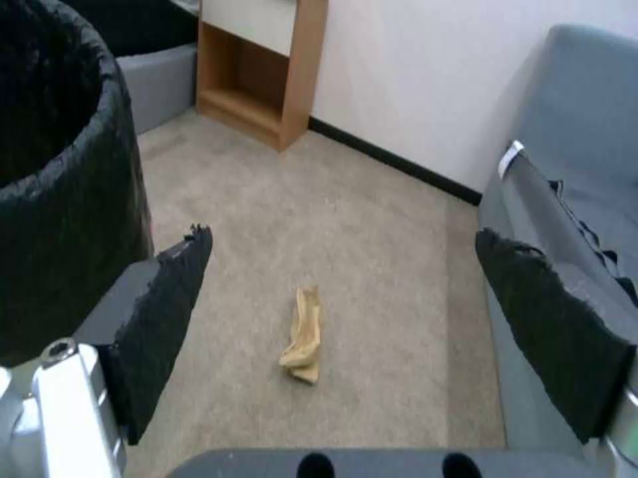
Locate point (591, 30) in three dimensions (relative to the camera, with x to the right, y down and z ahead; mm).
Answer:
(862, -500, 1027)

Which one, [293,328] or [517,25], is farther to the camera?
[517,25]

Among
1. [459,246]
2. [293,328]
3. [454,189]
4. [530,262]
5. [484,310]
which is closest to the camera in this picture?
[530,262]

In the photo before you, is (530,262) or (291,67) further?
(291,67)

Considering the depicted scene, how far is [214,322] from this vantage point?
64.8cm

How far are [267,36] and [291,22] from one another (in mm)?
99

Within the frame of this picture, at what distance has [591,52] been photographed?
3.373 ft

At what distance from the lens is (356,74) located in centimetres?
140.5

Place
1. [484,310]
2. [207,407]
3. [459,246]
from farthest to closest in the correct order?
[459,246]
[484,310]
[207,407]

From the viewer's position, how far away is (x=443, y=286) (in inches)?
37.06

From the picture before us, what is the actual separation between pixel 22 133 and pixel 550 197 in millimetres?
920

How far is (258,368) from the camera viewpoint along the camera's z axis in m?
0.60

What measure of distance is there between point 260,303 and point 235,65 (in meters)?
1.08

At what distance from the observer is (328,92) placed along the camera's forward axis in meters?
1.47

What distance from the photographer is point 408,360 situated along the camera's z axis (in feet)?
2.33

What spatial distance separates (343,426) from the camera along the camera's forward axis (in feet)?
1.86

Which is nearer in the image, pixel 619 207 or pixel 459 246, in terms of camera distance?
pixel 619 207

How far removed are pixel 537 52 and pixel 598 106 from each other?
25.0 centimetres

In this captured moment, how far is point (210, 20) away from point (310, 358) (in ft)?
3.50

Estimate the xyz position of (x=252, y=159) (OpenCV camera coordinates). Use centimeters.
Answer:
(-24.8, -22.2, 118.7)

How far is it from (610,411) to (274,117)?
4.435 feet

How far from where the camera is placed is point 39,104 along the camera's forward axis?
0.36 metres

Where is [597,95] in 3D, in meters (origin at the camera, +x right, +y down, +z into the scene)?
(0.892, -0.351, 1.040)
